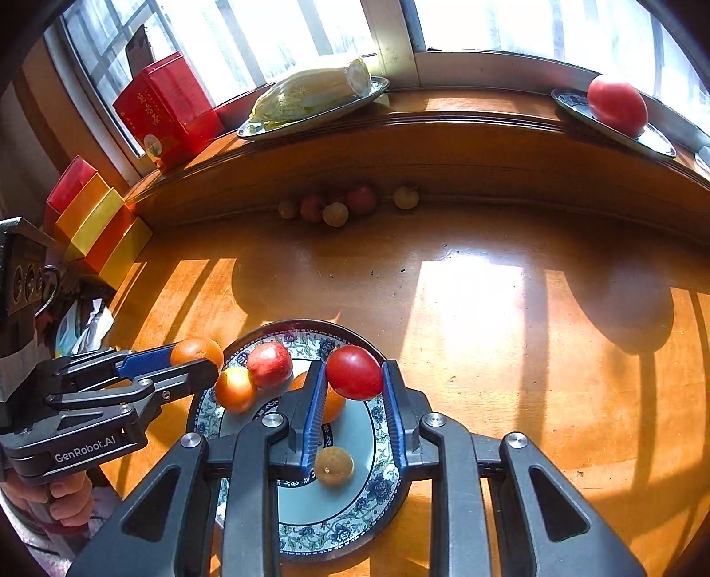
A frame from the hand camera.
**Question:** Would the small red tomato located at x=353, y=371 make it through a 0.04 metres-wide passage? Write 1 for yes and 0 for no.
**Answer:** 1

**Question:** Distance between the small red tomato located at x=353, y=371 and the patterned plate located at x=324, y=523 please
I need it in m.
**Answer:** 0.114

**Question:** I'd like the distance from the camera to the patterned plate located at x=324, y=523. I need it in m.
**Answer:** 0.127

